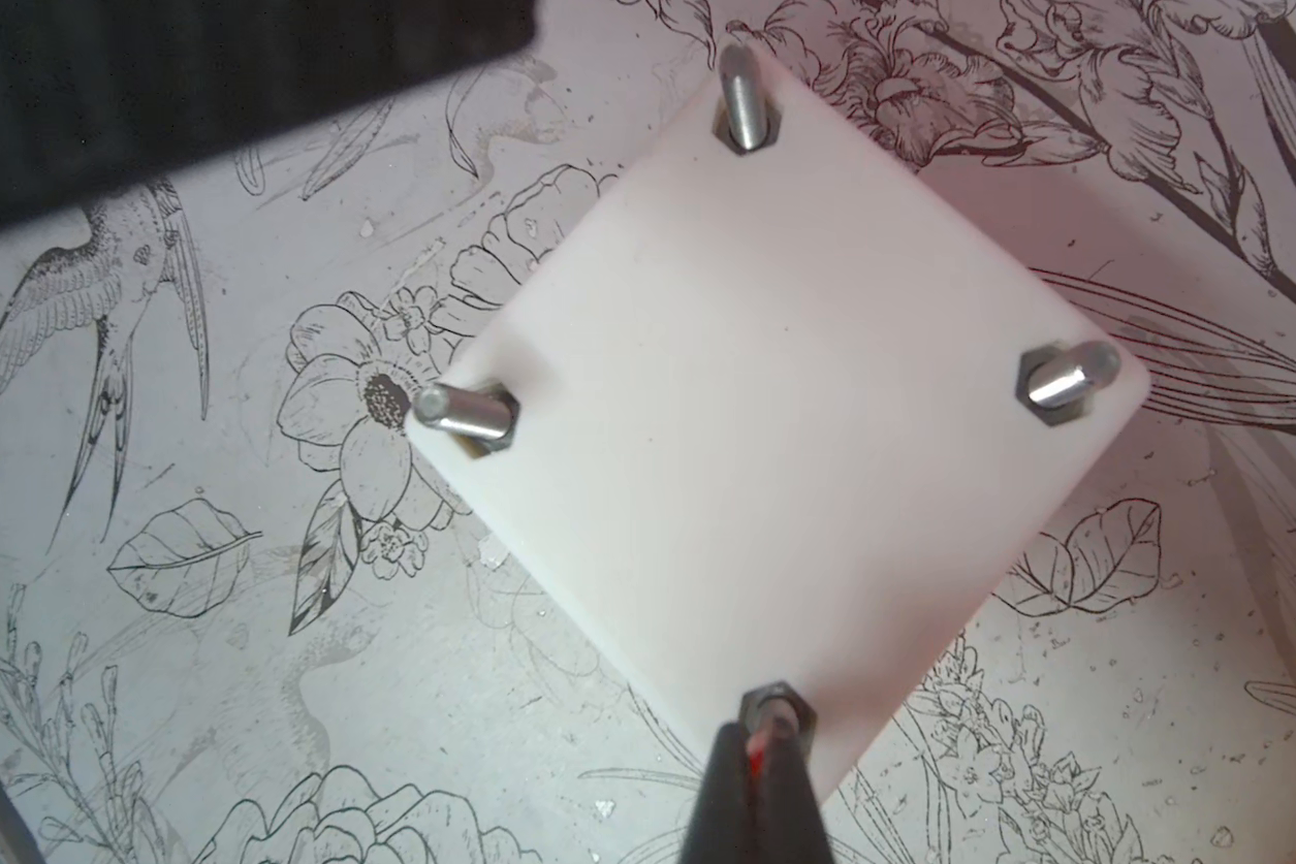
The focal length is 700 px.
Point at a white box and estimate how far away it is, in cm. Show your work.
Pixel: (775, 403)
Opposite edges: (589, 640), (947, 203)
Apparent span = √((947 − 589)² + (640 − 203)²) = 565 px
Actual span ≈ 10.5 cm
Distance = focal length × actual span ÷ apparent span = 700 × 10.5 ÷ 565 = 13.0 cm
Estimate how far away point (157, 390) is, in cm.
27.0
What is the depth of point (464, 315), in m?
0.263
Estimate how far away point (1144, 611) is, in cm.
22.5
